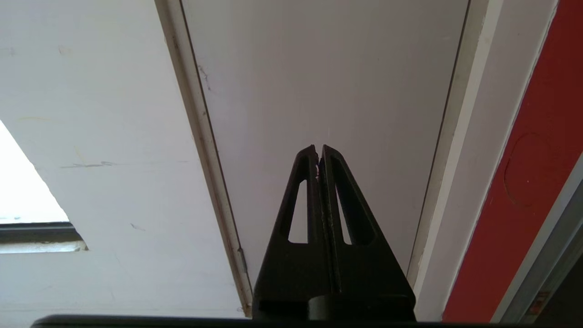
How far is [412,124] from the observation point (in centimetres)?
64.3

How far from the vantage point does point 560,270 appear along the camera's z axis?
555 mm

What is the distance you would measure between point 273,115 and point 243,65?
0.119 m

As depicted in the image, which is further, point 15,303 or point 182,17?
point 15,303

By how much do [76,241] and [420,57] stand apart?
1060mm

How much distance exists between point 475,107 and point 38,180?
1.129 metres

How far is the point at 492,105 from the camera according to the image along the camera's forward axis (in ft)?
1.881

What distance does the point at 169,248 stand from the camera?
0.859 meters

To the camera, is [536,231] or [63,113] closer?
[536,231]

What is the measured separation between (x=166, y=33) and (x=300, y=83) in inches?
10.46

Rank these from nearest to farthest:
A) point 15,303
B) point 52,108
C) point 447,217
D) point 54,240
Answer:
point 52,108 → point 447,217 → point 54,240 → point 15,303

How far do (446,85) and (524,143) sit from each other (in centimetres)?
18.0

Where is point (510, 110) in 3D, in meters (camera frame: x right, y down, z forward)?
(0.430, -0.110, 0.576)

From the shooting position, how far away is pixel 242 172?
736mm

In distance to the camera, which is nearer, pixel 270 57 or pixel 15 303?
pixel 270 57

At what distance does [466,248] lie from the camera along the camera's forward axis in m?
0.787

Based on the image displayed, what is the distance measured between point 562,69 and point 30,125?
1.027 meters

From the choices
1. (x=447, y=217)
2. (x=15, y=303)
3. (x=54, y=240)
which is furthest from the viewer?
(x=15, y=303)

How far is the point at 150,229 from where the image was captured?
0.818m

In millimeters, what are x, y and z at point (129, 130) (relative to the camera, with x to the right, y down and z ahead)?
(-355, -79, 647)

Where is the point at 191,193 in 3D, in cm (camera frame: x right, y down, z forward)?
(-24.7, 6.5, 73.7)

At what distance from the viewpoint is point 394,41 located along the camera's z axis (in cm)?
55.2

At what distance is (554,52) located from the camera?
1.586 feet
